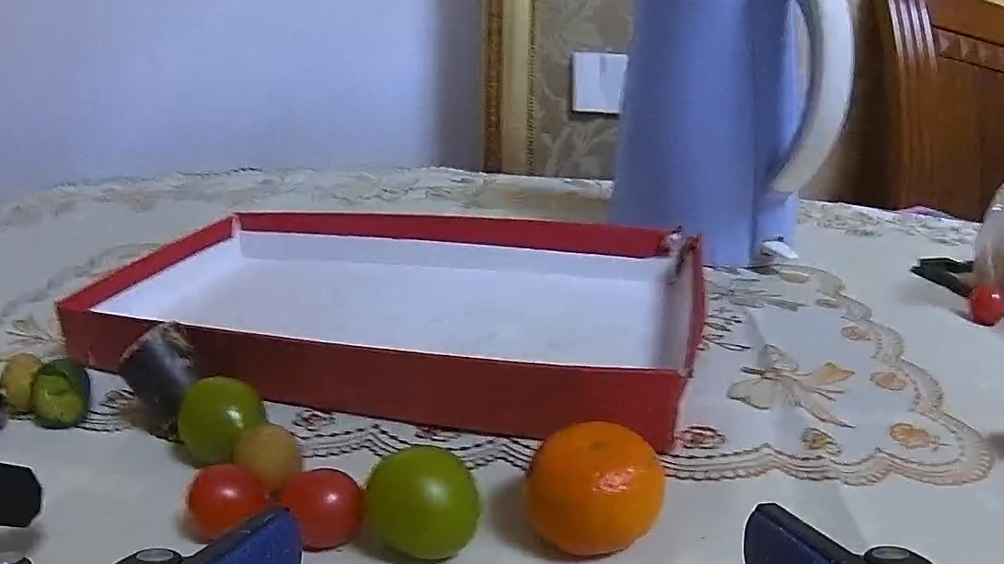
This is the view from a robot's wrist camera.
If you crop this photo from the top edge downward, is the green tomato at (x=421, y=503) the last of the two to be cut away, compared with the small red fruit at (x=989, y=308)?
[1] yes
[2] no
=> [1]
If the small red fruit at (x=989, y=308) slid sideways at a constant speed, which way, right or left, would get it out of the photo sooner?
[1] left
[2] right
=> [2]
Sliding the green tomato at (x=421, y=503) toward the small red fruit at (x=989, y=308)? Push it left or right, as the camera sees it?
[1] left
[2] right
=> [2]
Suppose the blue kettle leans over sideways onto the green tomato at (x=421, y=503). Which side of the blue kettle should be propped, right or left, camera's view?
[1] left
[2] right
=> [1]
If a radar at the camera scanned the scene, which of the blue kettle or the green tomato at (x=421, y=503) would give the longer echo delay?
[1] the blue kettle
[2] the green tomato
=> [1]
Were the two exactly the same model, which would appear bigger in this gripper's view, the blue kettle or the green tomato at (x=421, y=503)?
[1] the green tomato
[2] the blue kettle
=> [1]
